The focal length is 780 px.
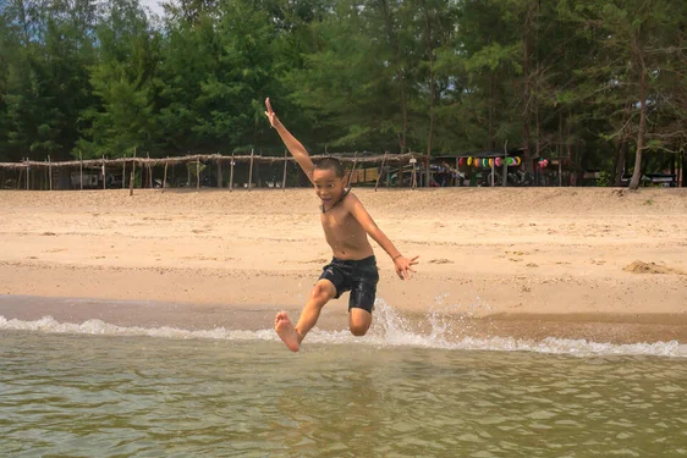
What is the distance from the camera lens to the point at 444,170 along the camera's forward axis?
34.1 metres

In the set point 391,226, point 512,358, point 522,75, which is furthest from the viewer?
point 522,75

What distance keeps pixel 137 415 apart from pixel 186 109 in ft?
108

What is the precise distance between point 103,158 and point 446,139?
15.7 meters

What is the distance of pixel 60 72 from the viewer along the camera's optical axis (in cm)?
4213

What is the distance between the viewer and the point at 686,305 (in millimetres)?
8697

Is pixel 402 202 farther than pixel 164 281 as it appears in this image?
Yes

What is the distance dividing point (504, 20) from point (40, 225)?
2119cm

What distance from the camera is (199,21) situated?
148 ft

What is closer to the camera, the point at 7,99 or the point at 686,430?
the point at 686,430

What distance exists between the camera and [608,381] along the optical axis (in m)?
6.05

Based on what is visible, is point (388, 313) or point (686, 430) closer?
point (686, 430)

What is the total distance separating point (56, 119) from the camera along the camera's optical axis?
4061 cm

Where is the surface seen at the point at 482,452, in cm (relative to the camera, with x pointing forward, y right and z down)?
(445, 79, 127)

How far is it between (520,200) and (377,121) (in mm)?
12403

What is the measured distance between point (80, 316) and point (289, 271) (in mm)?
3131

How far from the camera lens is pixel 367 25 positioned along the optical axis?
34474 millimetres

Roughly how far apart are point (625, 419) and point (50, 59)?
42113mm

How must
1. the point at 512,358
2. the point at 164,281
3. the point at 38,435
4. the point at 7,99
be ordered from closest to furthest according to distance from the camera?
the point at 38,435 < the point at 512,358 < the point at 164,281 < the point at 7,99

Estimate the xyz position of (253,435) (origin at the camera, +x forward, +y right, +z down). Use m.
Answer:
(4.78, -0.55, 1.26)

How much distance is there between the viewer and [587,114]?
31.9m

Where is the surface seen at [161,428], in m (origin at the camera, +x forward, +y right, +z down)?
(4.94, -1.15, 1.26)

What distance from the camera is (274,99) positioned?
37.2 m
